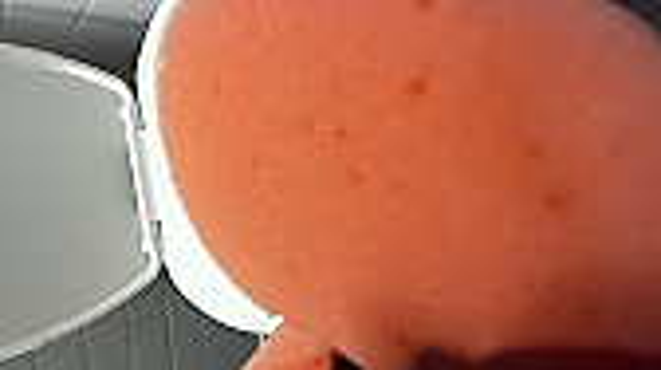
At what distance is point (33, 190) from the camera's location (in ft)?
1.466

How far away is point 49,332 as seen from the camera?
413 mm

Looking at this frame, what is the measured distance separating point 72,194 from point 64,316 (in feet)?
0.523

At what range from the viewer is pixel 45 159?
1.493 feet

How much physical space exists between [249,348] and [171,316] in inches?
9.59

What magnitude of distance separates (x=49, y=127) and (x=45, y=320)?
9.72 inches

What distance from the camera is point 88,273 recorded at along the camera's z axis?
44.6 centimetres

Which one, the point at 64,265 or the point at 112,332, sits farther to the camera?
the point at 112,332

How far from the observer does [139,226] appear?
490mm

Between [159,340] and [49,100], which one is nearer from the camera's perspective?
[49,100]

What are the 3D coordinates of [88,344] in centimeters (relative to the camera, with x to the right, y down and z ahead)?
(-44.3, 29.8, 65.0)

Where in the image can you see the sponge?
(415,167)

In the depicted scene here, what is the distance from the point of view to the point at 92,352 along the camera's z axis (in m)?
0.654

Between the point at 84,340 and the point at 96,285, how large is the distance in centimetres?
30.5

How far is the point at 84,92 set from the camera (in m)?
0.469

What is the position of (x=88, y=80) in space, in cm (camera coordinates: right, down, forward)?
(-31.9, -14.7, 46.8)

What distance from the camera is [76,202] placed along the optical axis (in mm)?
469
